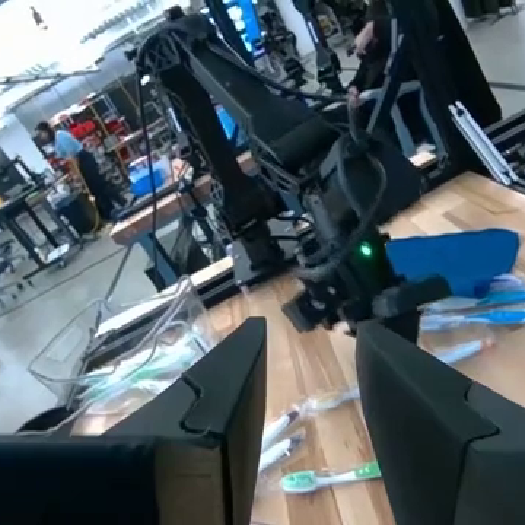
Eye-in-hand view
Q: How much approach distance remains between the fingertips and the green toothbrush @ (304, 481)?
A: 22.6 cm
